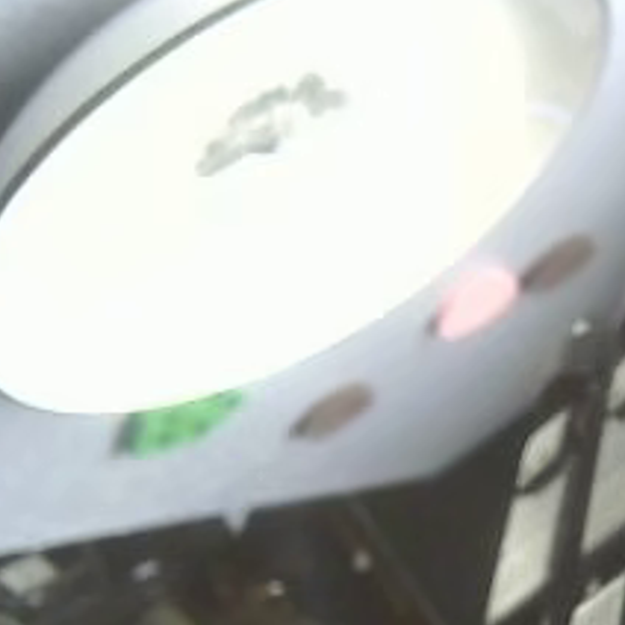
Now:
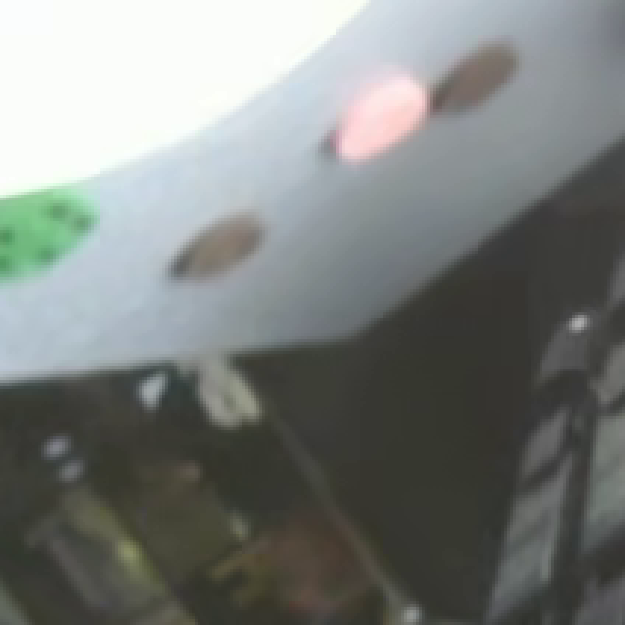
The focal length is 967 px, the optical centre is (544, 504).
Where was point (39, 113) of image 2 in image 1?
[225, 335]
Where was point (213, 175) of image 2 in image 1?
[337, 357]
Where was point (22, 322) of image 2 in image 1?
[169, 480]
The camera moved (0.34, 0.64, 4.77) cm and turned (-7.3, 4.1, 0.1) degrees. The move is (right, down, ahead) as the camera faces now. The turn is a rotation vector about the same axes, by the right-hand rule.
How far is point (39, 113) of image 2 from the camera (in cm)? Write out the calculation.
In image 1: (225, 335)
Lens distortion: small
Without the rotation = (225, 335) rotated by (7.3, -4.1, -0.1) degrees = (134, 198)
Parallax in x = 134 − 39 = 95 px
Pixels from centre = 134 − 544 = -410 px
Depth = (focal length × move right − pixels from centre × move ahead) / parallax = (967 × 0.34 − (-410) × 4.77) / 95 = (328.78 − (-1955.7)) / 95 = 2284.48 / 95 = 24.0 cm
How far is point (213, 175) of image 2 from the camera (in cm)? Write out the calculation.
In image 1: (337, 357)
Lens distortion: small
Without the rotation = (337, 357) rotated by (7.3, -4.1, -0.1) degrees = (256, 224)
Parallax in y = 224 − 175 = 49 px
Pixels from centre = 224 − 504 = -280 px
Depth = (focal length × move down − pixels from centre × move ahead) / parallax = (967 × 0.64 − (-280) × 4.77) / 49 = (618.88 − (-1335.6)) / 49 = 1954.48 / 49 = 39.9 cm
